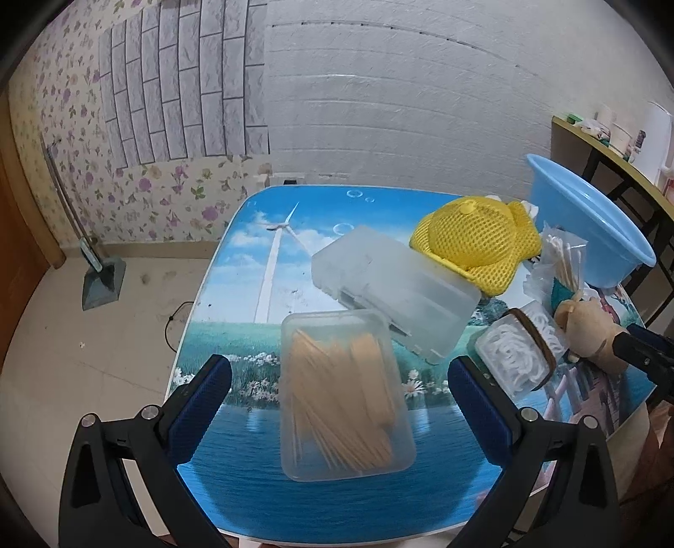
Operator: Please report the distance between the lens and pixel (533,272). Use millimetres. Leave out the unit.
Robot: 216
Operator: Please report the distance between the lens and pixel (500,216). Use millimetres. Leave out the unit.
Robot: 170
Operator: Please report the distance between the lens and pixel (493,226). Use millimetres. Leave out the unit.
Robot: 170
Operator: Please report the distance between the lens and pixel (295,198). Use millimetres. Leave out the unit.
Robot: 301
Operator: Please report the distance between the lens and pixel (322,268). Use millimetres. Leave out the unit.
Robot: 178
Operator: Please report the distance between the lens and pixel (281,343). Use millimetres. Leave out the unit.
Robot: 163
